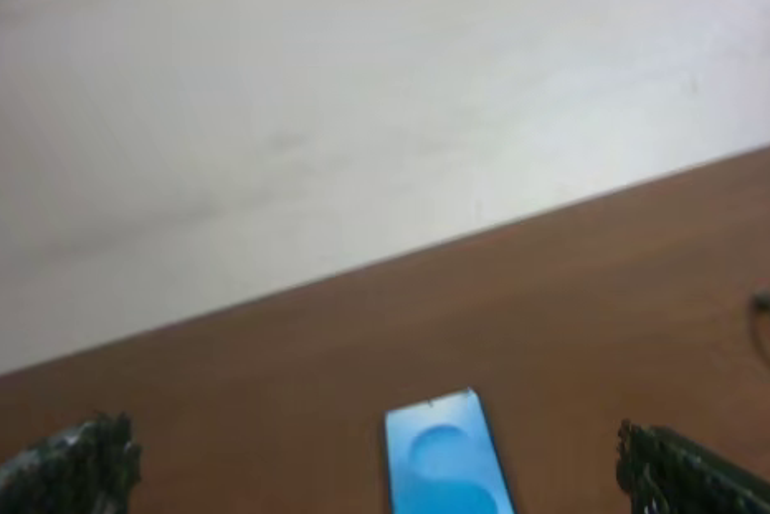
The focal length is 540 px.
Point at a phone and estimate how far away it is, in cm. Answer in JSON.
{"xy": [451, 508], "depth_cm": 33.1}
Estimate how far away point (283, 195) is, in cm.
61.0
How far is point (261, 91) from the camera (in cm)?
55.8
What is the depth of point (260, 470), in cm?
41.0
